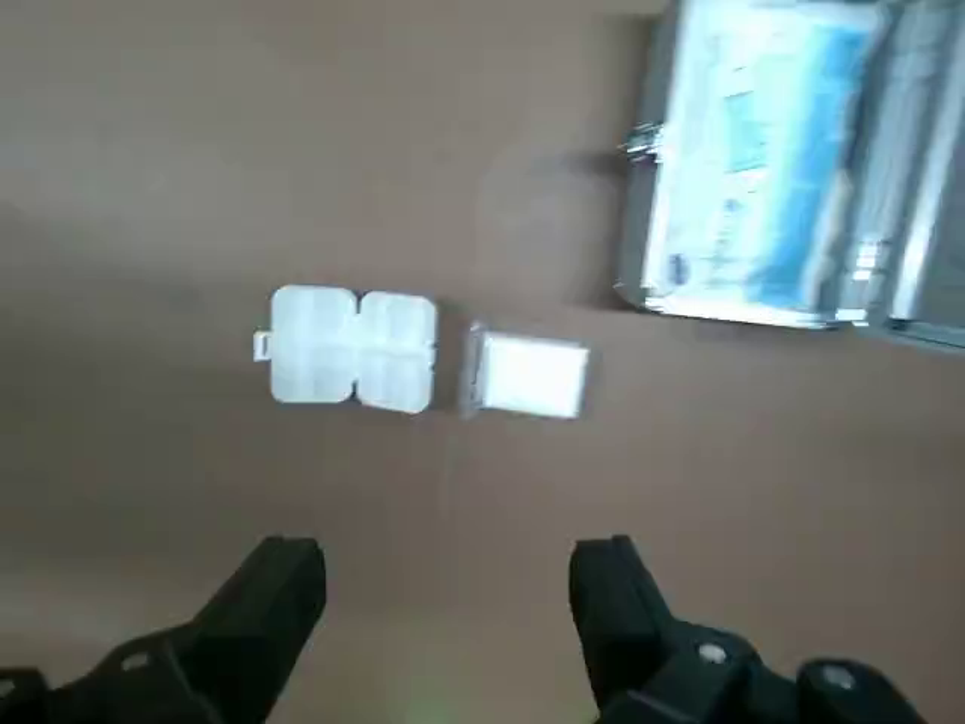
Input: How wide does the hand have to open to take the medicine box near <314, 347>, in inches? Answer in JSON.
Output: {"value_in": 4.3}
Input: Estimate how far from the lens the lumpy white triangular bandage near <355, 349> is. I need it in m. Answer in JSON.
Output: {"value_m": 0.560}
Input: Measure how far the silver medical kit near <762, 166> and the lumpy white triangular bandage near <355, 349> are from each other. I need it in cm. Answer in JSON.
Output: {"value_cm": 38.3}
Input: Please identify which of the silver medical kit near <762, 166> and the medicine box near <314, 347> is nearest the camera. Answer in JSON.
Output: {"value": "silver medical kit"}
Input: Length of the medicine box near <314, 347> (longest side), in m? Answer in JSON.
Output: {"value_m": 0.170}
